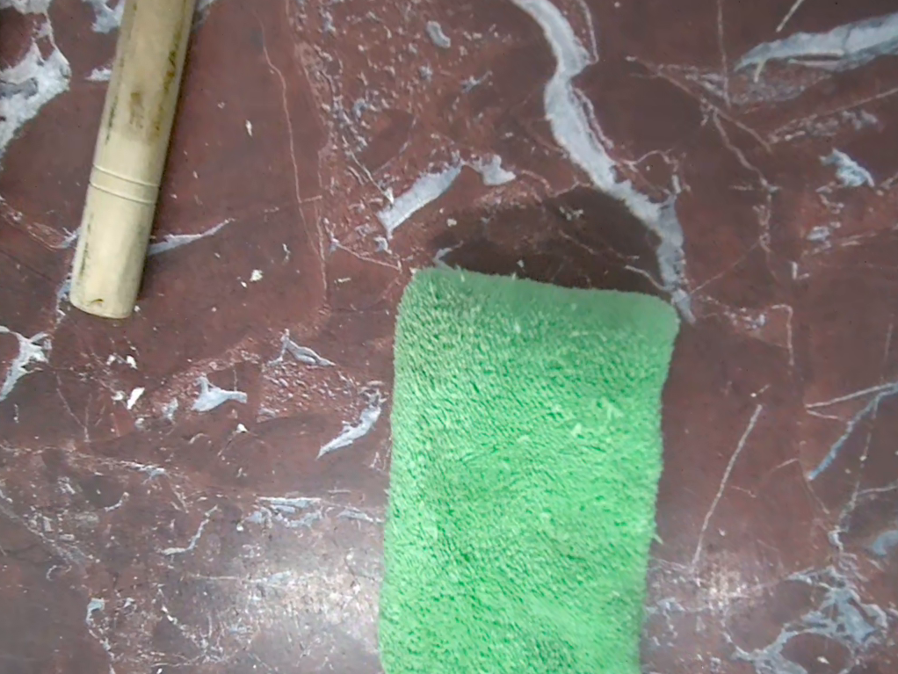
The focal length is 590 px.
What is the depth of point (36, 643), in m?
0.301
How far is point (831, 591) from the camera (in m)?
0.205
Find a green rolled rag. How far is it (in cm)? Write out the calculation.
Location: (525, 525)
Edge pixels: (384, 530), (649, 555)
Apparent size = √((649 − 384)² + (555 − 530)²) = 266 px
Physical size ≈ 7.8 cm
Depth = focal length × physical size / apparent size = 590 × 7.8 / 266 = 17.3 cm
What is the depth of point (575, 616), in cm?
16.7
